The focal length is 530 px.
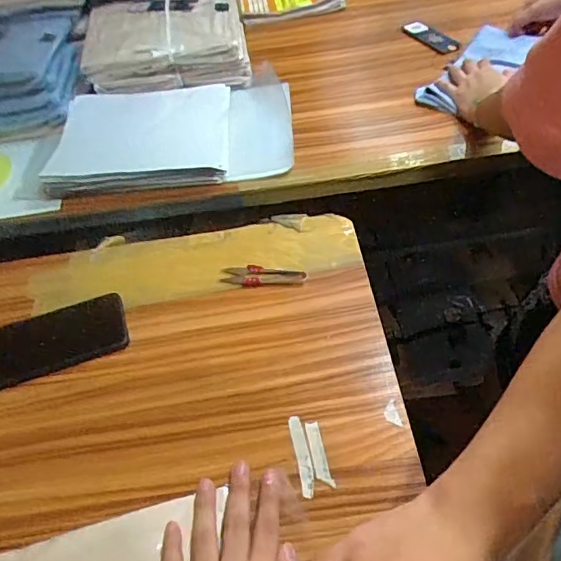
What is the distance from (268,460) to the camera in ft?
1.608

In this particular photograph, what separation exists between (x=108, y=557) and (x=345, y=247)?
0.403 m

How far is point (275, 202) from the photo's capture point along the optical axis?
2.456 ft

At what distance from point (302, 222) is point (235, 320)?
0.166 m

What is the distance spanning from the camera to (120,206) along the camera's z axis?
0.735 metres

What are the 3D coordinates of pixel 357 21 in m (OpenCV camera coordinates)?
(0.141, -0.475, 0.970)

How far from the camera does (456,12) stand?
38.17 inches

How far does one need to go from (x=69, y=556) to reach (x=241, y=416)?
185mm

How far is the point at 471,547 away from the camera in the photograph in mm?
336

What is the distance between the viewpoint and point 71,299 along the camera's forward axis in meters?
0.634

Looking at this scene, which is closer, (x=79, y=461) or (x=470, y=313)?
(x=79, y=461)

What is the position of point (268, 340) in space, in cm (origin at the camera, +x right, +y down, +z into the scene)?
(-1.4, 6.5, 57.2)

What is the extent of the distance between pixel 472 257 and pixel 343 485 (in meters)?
1.094

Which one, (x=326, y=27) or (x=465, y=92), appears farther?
(x=326, y=27)

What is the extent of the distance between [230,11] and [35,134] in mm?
377

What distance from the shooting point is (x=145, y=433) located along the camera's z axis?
511 mm

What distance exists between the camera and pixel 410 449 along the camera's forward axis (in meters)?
0.483

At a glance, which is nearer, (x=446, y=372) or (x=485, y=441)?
(x=485, y=441)

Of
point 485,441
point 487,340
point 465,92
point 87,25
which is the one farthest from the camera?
point 487,340

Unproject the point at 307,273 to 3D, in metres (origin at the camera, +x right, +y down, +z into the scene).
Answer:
(0.032, -0.008, 0.617)

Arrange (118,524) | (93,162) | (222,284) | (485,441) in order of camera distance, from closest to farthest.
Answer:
(485,441)
(118,524)
(222,284)
(93,162)

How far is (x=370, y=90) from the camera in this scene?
2.755ft

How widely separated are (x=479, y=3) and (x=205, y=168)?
2.174 ft
